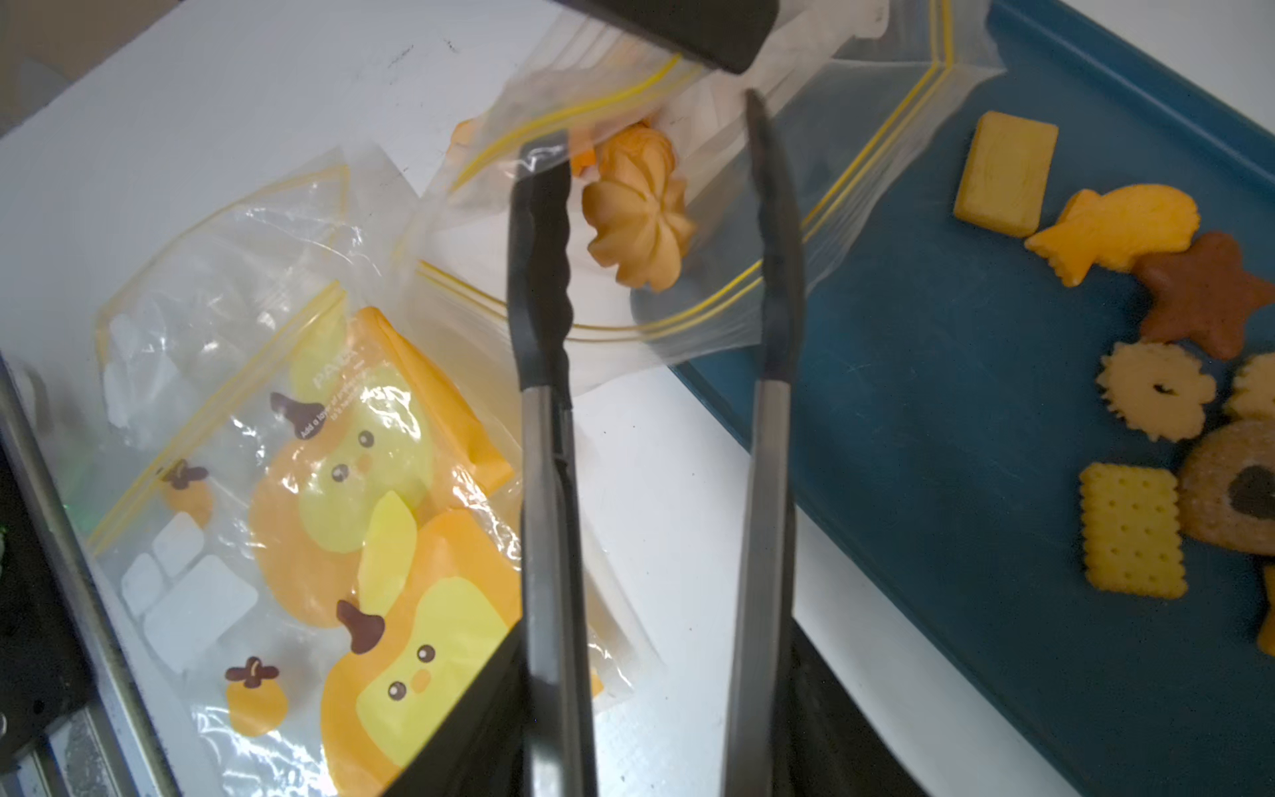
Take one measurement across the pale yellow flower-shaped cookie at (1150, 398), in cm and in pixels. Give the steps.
Actual size ≈ 4.1 cm
Opposite edges: (1139, 430), (1170, 344)
Size in pixels = √((1170 − 1139)² + (430 − 344)²) = 91 px
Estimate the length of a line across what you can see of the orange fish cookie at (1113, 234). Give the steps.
Actual size ≈ 3.4 cm
Opposite edges: (1102, 194), (1123, 271)
Size in pixels = √((1123 − 1102)² + (271 − 194)²) = 80 px
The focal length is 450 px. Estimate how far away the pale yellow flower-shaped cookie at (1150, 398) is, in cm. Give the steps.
Depth = focal length × actual size / size in pixels = 450 × 4.1 / 91 = 20.3 cm
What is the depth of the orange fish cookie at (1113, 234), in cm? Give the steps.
Depth = focal length × actual size / size in pixels = 450 × 3.4 / 80 = 19.1 cm
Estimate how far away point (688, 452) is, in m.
0.216
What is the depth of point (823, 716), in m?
0.067
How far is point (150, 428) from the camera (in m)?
0.210
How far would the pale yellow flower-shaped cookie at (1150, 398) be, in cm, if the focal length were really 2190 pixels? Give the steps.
Depth = focal length × actual size / size in pixels = 2190 × 4.1 / 91 = 98.7 cm
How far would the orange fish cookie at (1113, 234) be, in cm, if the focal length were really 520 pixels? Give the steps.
Depth = focal length × actual size / size in pixels = 520 × 3.4 / 80 = 22.1 cm
